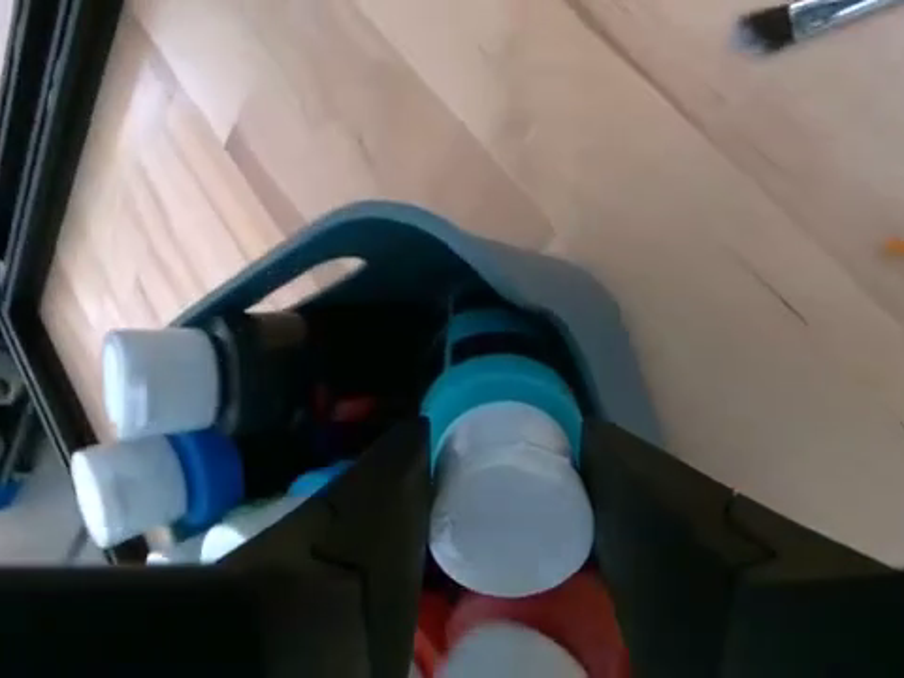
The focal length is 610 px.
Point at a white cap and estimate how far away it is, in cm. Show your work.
Position in the image: (157, 360)
Edge pixels: (158, 330), (162, 434)
Apparent size = √((162 - 158)² + (434 - 330)²) = 104 px
Real size ≈ 2.5 cm
Depth = focal length · real size / apparent size = 610 · 2.5 / 104 = 14.7 cm
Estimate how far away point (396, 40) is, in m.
0.208
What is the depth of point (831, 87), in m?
0.135
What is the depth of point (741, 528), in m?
0.065
